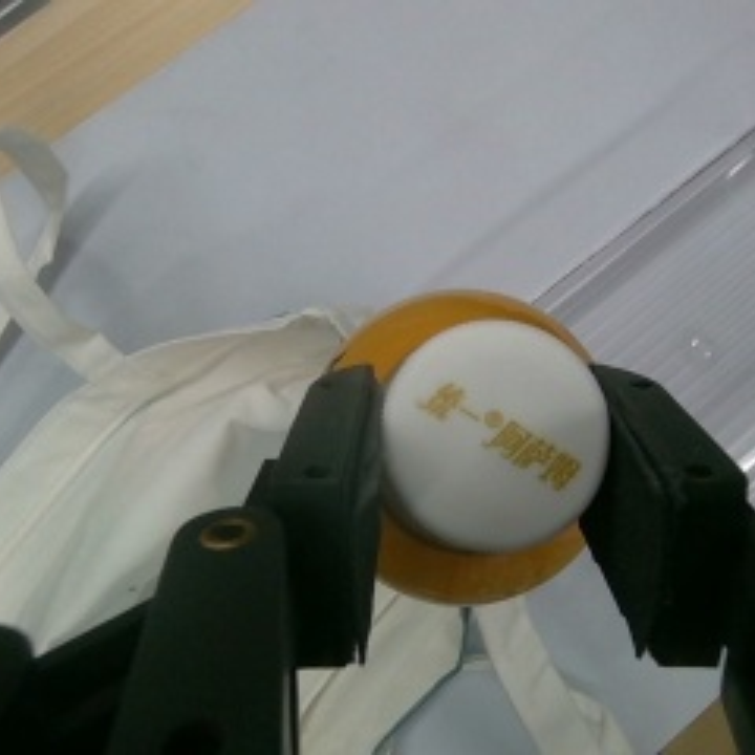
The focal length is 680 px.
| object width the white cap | 1 in. |
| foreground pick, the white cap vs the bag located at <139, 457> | The white cap. |
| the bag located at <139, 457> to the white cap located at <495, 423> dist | 11 in. |
